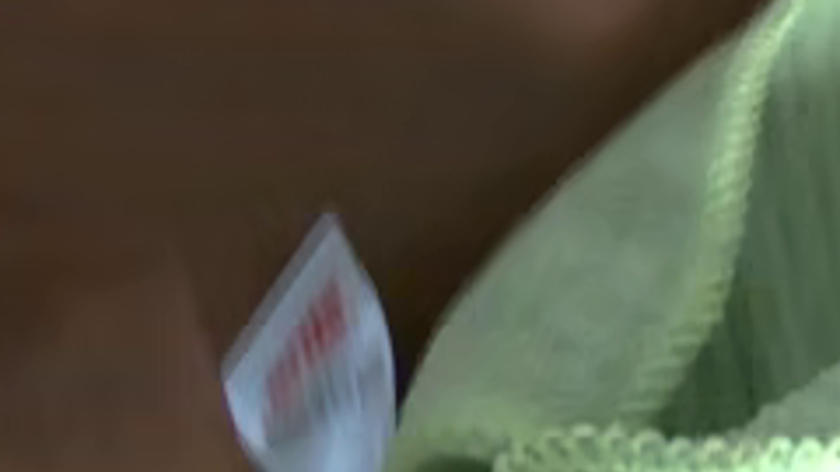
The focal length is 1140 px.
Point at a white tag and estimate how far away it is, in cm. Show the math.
Pixel: (313, 358)
Edges: (241, 431), (393, 381)
Span in the image = sqrt((393 - 241)^2 + (431 - 381)^2) = 160 px
Physical span ≈ 1.9 cm
Depth = focal length * physical span / span in the image = 1140 * 1.9 / 160 = 13.5 cm
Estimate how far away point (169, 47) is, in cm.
12.9
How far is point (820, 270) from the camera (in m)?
0.166
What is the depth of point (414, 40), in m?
0.144
